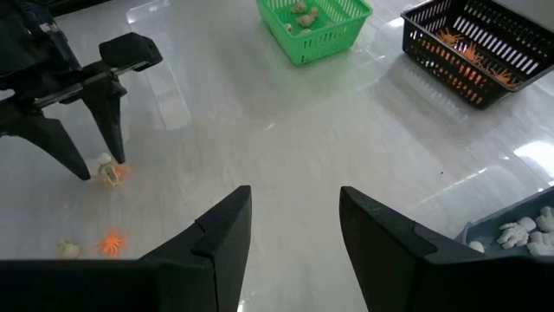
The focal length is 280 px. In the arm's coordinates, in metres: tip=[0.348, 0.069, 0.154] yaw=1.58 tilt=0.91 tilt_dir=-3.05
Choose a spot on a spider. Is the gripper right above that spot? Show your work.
Spider: at (112, 243)
Going straight down, the gripper lands at: (306, 273)
Offset right in the image ≈ -0.184 m
Offset up in the image ≈ 0.028 m
Image right, in the arm's axes = (cos(yaw), sin(yaw)) = (cos(1.58), sin(1.58)) = (-0.009, 1.000)
Image up, in the arm's axes = (-sin(yaw), cos(yaw)) = (-1.000, -0.009)
Move = offset right × image right + offset up × image up = -0.184 × (-0.009, 1.000) + 0.028 × (-1.000, -0.009) = (-0.026, -0.184) m
Goal = tip + move = (0.348, 0.069) + (-0.026, -0.184) = (0.322, -0.115) m
Distance to move = √((-0.026)² + (-0.184)²) = 0.186 m
Lined up (within 0.02 m)? 0.186 ≥ 0.02, so no
